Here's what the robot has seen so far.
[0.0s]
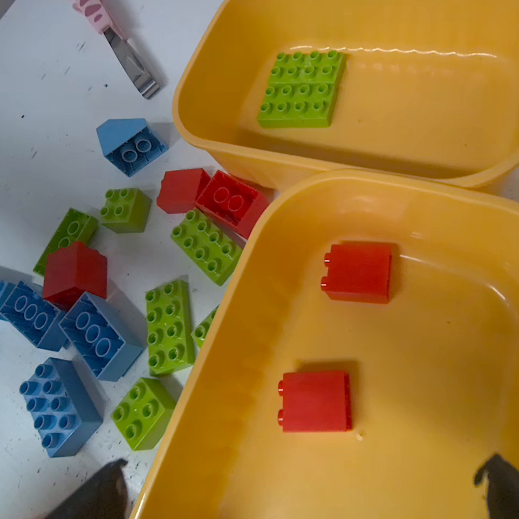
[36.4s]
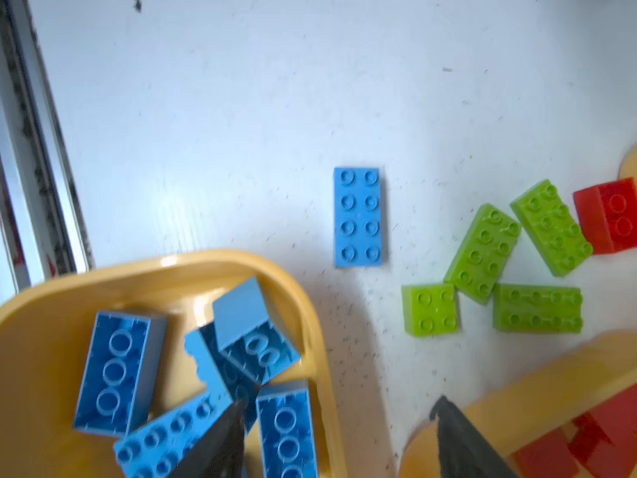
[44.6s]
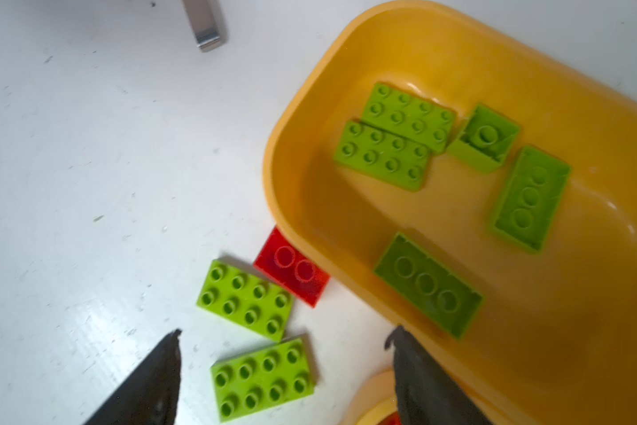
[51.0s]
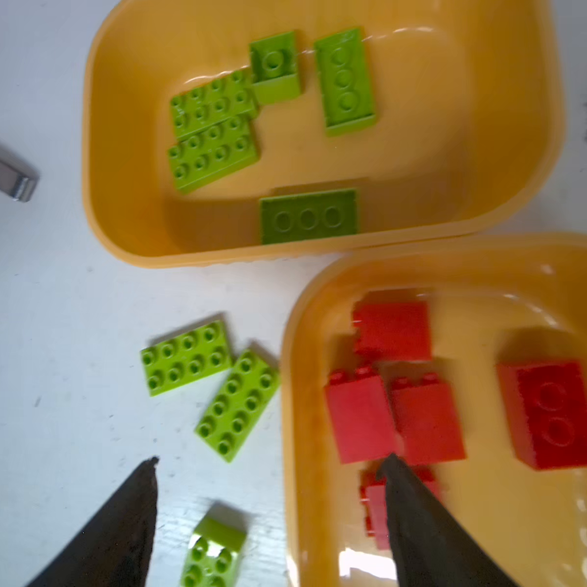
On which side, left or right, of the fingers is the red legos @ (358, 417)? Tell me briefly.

My answer: right.

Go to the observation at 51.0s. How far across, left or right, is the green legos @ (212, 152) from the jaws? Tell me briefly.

Roughly 0.041 m to the left for the green legos @ (212, 152).

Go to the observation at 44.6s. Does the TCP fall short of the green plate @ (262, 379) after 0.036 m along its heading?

yes

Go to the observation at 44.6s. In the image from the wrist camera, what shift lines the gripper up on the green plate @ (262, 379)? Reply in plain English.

0.017 m to the left and 0.111 m down, then it's aligned.

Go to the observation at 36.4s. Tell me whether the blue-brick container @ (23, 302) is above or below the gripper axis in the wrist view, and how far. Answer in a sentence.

Shift 0.009 m up to line up.

